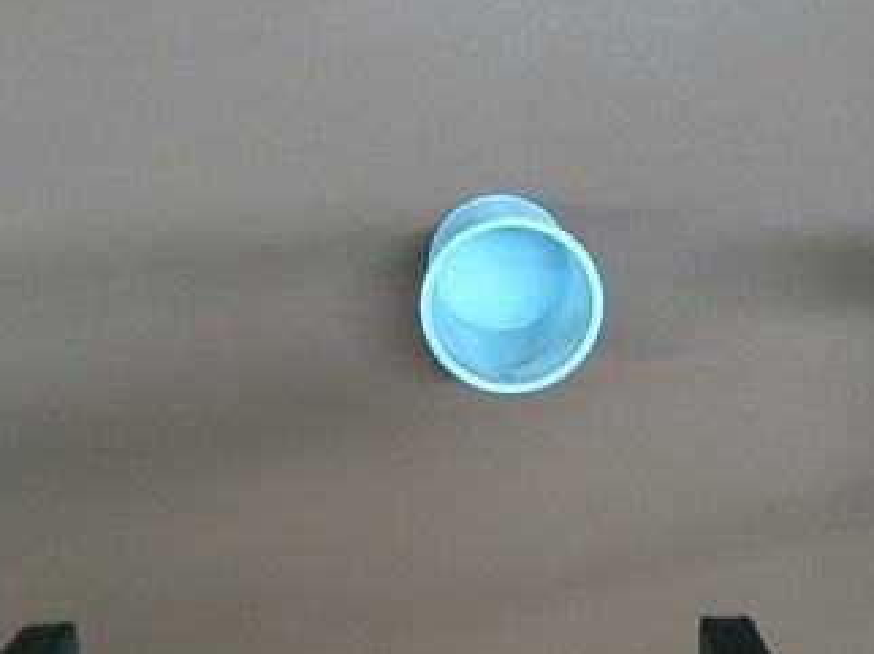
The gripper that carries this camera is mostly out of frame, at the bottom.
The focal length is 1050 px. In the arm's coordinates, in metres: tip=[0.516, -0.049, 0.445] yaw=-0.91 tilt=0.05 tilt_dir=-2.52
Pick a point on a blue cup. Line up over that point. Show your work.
Blue cup: pixel (514, 286)
Spot straight below the gripper: (434, 263)
Error right in the picture ≈ 0.043 m
Error up in the picture ≈ -0.027 m
Picture right, in the arm's axes = (cos(yaw), sin(yaw)) = (cos(-0.91), sin(-0.91)) = (0.614, -0.790)
Picture up, in the arm's axes = (-sin(yaw), cos(yaw)) = (0.790, 0.614)
Move = error right · picture right + error up · picture up = 0.043 · (0.614, -0.790) + (-0.027) · (0.790, 0.614) = (0.005, -0.051) m
New position = tip + move = (0.516, -0.049) + (0.005, -0.051) = (0.521, -0.100) m
Distance to move = √(0.005² + (-0.051)²) = 0.051 m
Lined up already (within 0.02 m)? 0.051 ≥ 0.02, so no
